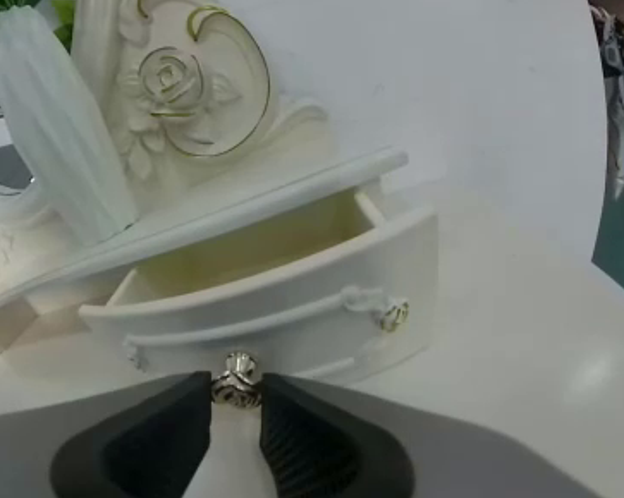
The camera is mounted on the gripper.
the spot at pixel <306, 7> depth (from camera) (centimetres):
18.2
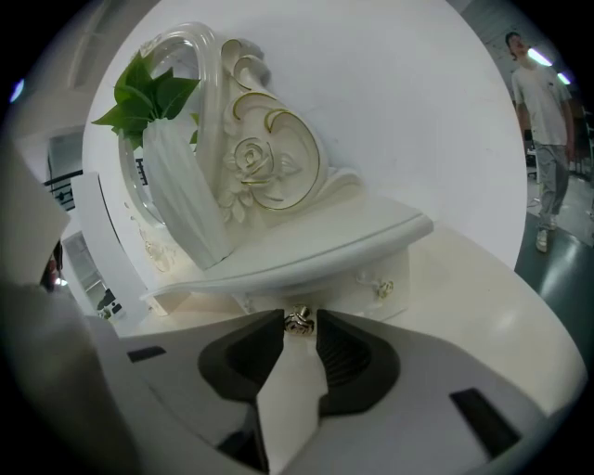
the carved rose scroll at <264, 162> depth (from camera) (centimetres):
16.4
